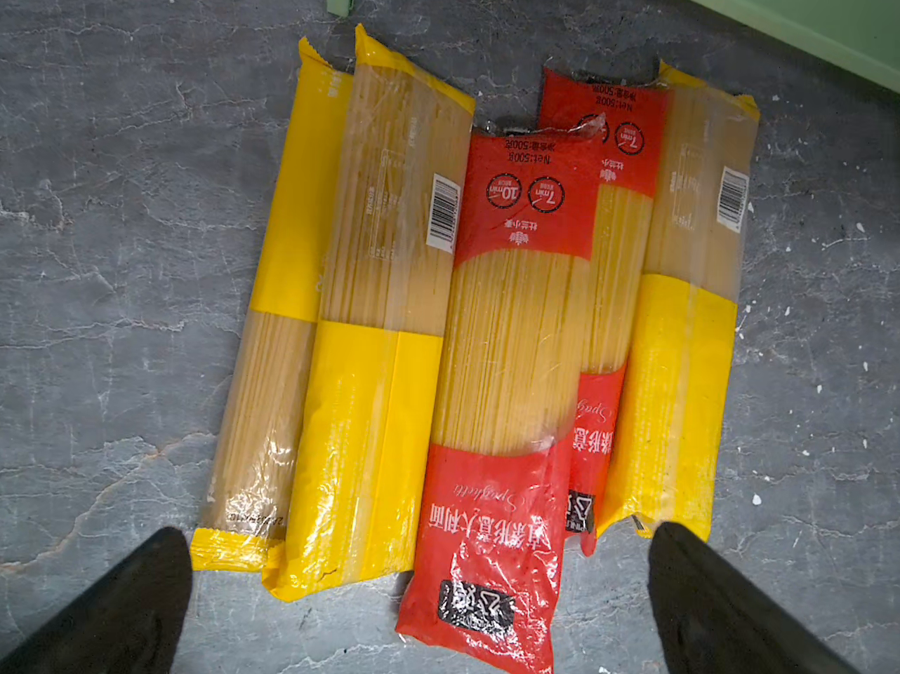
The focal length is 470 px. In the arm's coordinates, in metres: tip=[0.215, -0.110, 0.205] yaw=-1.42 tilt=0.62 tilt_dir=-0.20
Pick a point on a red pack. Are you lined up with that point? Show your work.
Red pack: at (480, 602)
Where the gripper would land if lowered vertically: (353, 437)
Gap right in the picture ≈ 0.069 m
Gap up in the picture ≈ -0.085 m
Picture right, in the arm's axes = (cos(yaw), sin(yaw)) = (cos(-1.42), sin(-1.42)) = (0.150, -0.989)
Picture up, in the arm's axes = (-sin(yaw), cos(yaw)) = (0.989, 0.150)
Move = gap right × picture right + gap up × picture up = 0.069 × (0.150, -0.989) + (-0.085) × (0.989, 0.150) = (-0.074, -0.081) m
Target = tip + move = (0.215, -0.110) + (-0.074, -0.081) = (0.141, -0.191) m
Distance to move = √((-0.074)² + (-0.081)²) = 0.110 m
Lined up (within 0.02 m)? 0.110 ≥ 0.02, so no
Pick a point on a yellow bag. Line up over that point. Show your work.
Yellow bag: at (663, 467)
Where the gripper would land if lowered vertically: (353, 437)
Gap right in the picture ≈ 0.186 m
Gap up in the picture ≈ -0.026 m
Picture right, in the arm's axes = (cos(yaw), sin(yaw)) = (cos(-1.42), sin(-1.42)) = (0.150, -0.989)
Picture up, in the arm's axes = (-sin(yaw), cos(yaw)) = (0.989, 0.150)
Move = gap right × picture right + gap up × picture up = 0.186 × (0.150, -0.989) + (-0.026) × (0.989, 0.150) = (0.002, -0.188) m
Target = tip + move = (0.215, -0.110) + (0.002, -0.188) = (0.217, -0.298) m
Distance to move = √(0.002² + (-0.188)²) = 0.188 m
Lined up before moving (within 0.02 m)? 0.188 ≥ 0.02, so no
